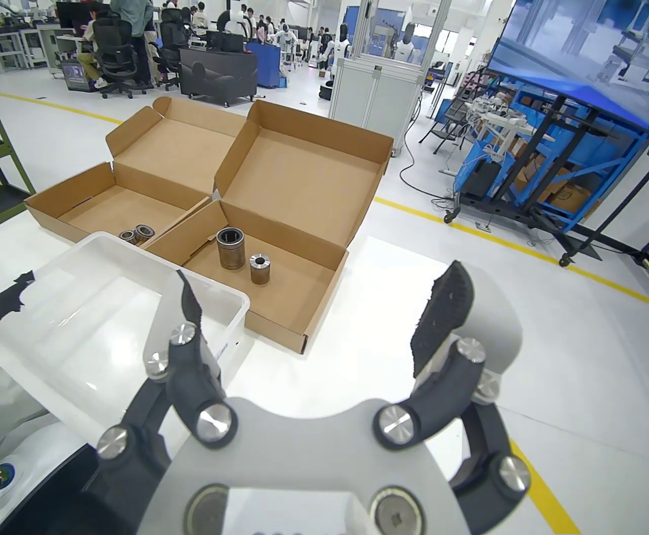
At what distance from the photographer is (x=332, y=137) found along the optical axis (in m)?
0.51

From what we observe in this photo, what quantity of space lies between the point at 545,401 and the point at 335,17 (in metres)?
6.72

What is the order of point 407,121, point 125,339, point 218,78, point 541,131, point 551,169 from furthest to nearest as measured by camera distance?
point 218,78 > point 407,121 > point 551,169 > point 541,131 > point 125,339

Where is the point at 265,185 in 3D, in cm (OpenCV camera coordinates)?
(-11.6, -16.1, 52.7)

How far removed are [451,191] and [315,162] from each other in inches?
91.36

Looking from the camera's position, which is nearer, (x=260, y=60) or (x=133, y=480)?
(x=133, y=480)

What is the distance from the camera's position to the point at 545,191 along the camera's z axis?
2.00 m

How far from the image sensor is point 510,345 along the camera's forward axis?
0.08m

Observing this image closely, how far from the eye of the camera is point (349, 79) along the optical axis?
8.054 ft

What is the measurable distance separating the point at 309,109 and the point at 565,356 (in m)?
4.12

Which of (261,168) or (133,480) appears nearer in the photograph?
(133,480)

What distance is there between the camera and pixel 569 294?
60.30 inches

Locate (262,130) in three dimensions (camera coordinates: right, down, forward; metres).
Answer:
(-0.130, -0.298, 0.556)

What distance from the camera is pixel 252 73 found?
3.17 metres

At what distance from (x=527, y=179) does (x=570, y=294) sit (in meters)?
1.20

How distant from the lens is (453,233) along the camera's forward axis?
1829 millimetres

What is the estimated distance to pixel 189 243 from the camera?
1.590 feet

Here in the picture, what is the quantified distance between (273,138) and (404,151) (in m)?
3.00

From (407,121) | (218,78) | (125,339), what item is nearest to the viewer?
(125,339)

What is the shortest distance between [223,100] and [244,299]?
3.65m

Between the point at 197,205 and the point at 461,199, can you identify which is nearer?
the point at 197,205

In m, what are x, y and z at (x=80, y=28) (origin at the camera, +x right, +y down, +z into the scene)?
(-2.764, -2.697, 2.395)

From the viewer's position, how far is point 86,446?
26.5 cm
